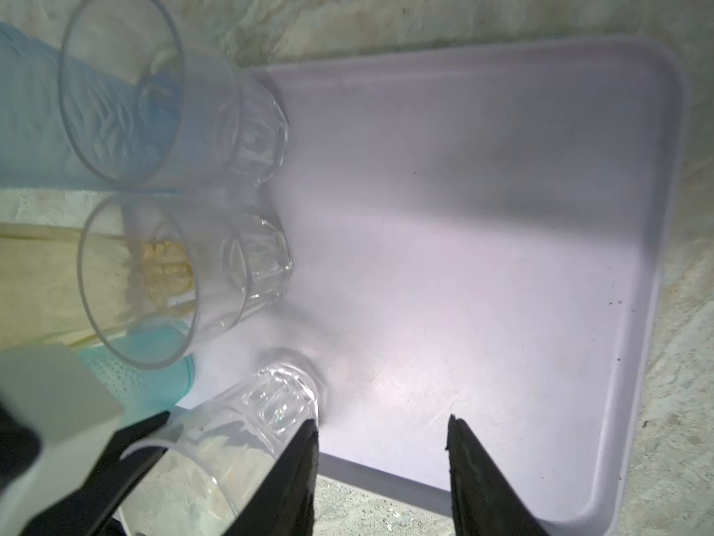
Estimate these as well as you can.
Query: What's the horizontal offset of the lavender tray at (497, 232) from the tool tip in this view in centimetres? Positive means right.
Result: +7.2
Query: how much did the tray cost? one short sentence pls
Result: I can't tell the tray's price from a photo.
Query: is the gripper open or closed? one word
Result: Open
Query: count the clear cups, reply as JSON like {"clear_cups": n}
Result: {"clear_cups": 3}
